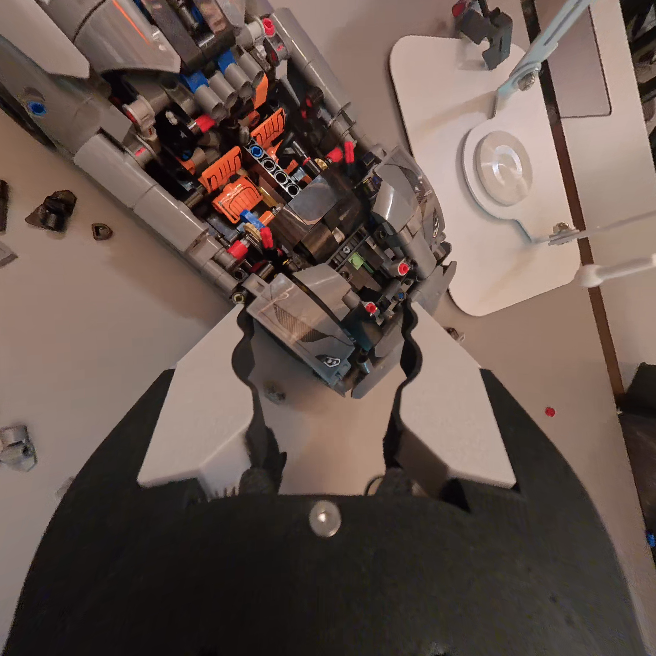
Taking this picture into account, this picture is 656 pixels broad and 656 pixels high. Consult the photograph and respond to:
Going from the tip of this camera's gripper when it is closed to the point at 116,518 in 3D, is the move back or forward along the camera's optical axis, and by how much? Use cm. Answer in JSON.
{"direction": "back", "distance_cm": 10.0}

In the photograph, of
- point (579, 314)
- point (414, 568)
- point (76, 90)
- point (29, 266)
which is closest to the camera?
point (414, 568)

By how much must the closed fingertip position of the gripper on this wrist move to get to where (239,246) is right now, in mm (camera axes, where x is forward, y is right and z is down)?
(-26, -41, -22)

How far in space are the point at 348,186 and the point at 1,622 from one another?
26.1cm

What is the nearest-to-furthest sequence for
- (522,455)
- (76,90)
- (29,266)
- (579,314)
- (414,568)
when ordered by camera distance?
1. (414,568)
2. (522,455)
3. (76,90)
4. (29,266)
5. (579,314)

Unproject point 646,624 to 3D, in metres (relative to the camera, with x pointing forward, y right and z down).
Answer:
(0.288, 0.333, 0.309)

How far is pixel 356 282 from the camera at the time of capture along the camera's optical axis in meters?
0.145

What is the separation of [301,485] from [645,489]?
14.50 inches

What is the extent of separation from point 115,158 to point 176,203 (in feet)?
0.082

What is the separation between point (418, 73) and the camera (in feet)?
0.708

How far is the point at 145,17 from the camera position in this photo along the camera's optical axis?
0.323 ft

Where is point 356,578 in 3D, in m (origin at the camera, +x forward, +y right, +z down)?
(0.043, 0.004, 0.039)

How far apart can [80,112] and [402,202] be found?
0.448ft

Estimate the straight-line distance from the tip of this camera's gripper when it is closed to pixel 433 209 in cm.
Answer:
7.7

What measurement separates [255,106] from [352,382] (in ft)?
0.470

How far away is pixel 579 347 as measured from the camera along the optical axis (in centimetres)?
27.2

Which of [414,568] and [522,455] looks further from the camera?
[522,455]

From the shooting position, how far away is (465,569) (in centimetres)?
4.4

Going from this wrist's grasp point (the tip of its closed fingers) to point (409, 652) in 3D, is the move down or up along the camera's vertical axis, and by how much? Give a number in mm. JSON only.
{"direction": "down", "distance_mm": 58}

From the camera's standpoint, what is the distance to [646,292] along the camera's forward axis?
31.5 cm

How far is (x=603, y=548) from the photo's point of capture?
0.049 meters

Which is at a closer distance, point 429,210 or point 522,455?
point 522,455

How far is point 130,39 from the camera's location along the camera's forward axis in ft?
0.315

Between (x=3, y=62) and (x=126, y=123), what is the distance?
4.7 centimetres

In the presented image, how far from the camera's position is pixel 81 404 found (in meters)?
0.140

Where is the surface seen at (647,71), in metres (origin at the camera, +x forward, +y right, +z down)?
(1.349, 1.565, -1.256)

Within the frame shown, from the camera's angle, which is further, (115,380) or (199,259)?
(115,380)
